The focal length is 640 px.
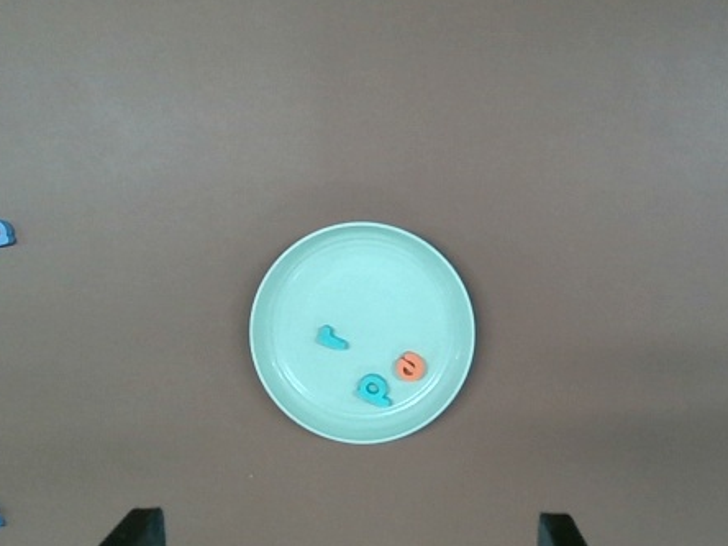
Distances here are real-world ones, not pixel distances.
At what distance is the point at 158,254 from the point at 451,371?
0.947 feet

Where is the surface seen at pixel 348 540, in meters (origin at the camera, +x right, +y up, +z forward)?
(-0.015, -0.259, 0.605)

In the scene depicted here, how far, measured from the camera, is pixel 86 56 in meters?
0.582

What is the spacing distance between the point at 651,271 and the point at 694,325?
65mm

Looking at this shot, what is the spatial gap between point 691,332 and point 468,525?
27.6 cm

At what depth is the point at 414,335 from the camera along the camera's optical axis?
0.576m

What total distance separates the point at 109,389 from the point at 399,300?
0.948ft

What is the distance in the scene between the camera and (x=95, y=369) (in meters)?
0.609

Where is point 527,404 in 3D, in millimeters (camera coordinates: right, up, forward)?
(152, -122, 579)

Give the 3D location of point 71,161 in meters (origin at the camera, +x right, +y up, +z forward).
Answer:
(-0.264, 0.101, 0.592)

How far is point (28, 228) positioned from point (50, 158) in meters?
0.068

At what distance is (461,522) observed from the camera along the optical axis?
0.595m

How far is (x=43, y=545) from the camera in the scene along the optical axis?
63.1cm

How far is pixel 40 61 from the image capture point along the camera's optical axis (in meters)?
0.586

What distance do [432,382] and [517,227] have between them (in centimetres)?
16.1

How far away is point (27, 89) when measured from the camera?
1.933 ft

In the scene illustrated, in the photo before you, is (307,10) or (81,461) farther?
(81,461)

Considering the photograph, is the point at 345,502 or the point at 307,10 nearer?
the point at 307,10

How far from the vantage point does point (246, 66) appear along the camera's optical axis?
571 millimetres

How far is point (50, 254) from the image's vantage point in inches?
23.70

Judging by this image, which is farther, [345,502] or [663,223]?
[345,502]
